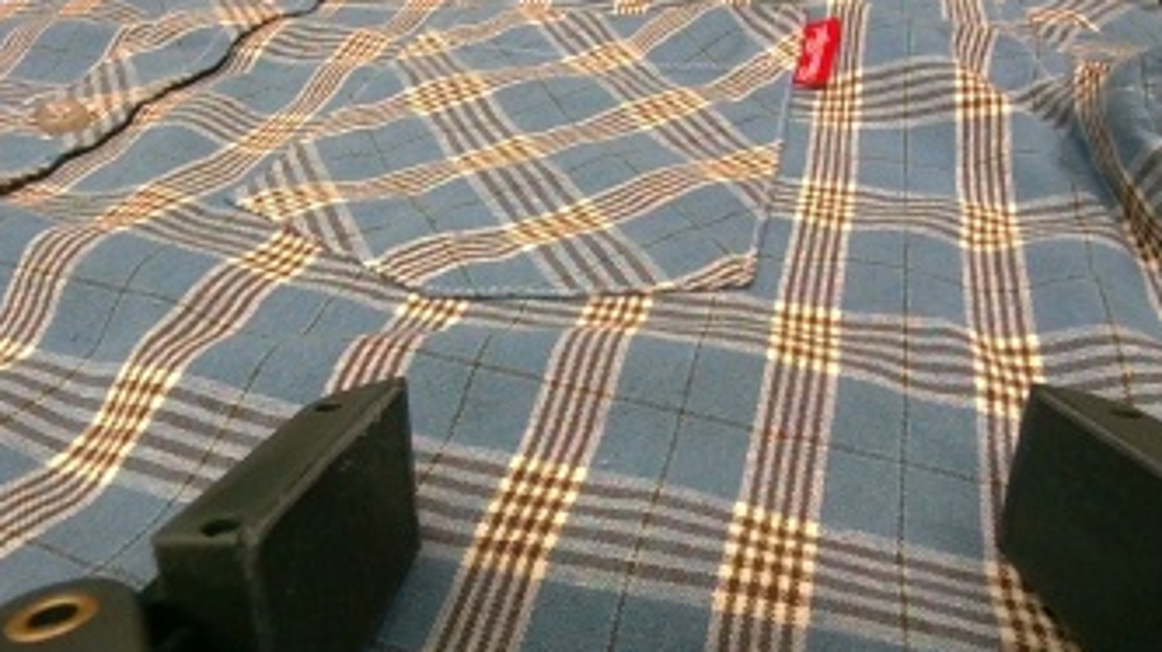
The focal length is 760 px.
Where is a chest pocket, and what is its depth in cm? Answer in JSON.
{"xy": [546, 162], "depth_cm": 16.9}
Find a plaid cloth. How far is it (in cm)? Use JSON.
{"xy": [720, 284], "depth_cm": 13.8}
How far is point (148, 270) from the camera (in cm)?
13.6
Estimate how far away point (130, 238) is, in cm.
14.1
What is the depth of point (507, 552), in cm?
9.7
